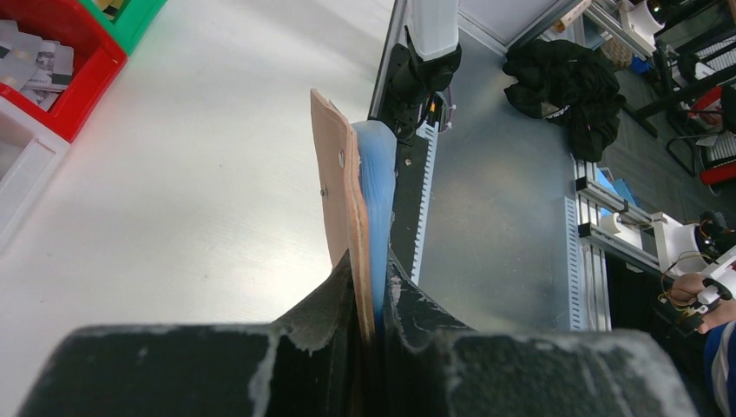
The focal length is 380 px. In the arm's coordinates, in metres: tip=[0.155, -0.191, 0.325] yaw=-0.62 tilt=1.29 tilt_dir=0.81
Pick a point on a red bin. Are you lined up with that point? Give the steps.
Red bin: pixel (55, 19)
Going straight down, the gripper lands at: (244, 320)
Error right in the picture ≈ -0.224 m
Error up in the picture ≈ 0.278 m
Picture right, in the arm's axes = (cos(yaw), sin(yaw)) = (cos(-0.62), sin(-0.62)) = (0.814, -0.581)
Picture up, in the arm's axes = (-sin(yaw), cos(yaw)) = (0.581, 0.814)
Move = error right · picture right + error up · picture up = -0.224 · (0.814, -0.581) + 0.278 · (0.581, 0.814) = (-0.021, 0.356) m
New position = tip + move = (0.155, -0.191) + (-0.021, 0.356) = (0.134, 0.165) m
Length of the move = √((-0.021)² + 0.356²) = 0.357 m
Lined up (within 0.02 m)? 0.357 ≥ 0.02, so no
